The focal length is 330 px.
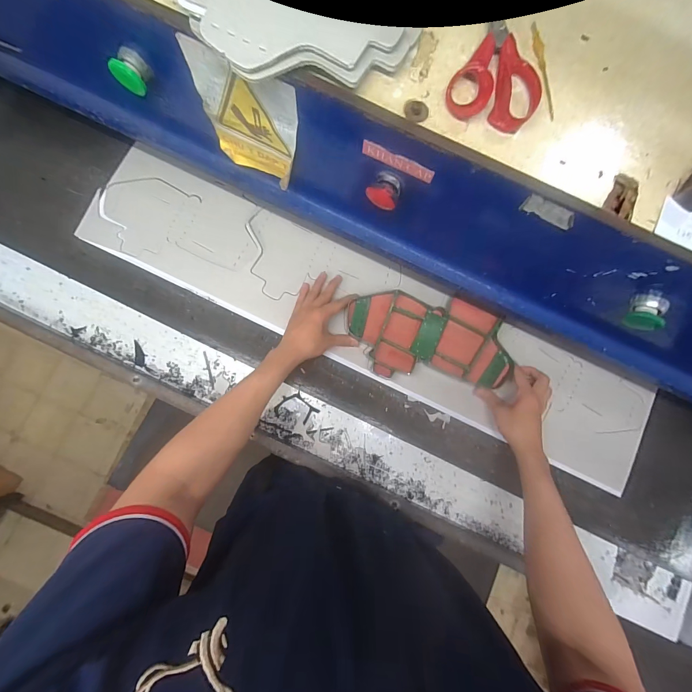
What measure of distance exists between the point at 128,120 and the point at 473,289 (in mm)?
576

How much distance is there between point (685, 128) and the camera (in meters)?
0.34

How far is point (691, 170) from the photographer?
0.33m

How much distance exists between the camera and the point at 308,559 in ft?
0.87

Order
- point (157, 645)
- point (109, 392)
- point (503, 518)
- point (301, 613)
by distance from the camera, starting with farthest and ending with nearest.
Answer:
point (109, 392) > point (503, 518) > point (301, 613) > point (157, 645)

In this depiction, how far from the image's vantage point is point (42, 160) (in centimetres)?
61.6

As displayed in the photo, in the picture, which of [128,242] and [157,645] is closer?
[157,645]

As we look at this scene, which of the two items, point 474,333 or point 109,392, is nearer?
point 474,333

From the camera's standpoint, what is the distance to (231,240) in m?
0.62

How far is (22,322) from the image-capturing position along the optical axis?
23.04 inches

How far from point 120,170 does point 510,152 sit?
66.9 cm

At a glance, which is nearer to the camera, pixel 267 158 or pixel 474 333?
pixel 267 158

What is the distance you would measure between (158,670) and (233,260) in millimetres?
564

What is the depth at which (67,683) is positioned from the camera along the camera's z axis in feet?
0.55

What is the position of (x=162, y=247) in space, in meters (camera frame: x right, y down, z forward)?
(-0.337, -0.180, 0.613)

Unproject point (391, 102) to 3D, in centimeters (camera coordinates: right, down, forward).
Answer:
(4.4, -23.2, 31.9)

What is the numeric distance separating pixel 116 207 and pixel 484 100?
63.3 cm

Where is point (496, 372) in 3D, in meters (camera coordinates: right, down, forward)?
(0.263, 0.046, 0.584)

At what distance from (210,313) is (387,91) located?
0.44m

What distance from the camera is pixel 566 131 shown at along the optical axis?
32.8 centimetres

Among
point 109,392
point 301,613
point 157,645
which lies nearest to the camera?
point 157,645

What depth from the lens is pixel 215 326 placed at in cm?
60.0

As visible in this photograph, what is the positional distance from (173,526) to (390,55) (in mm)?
475
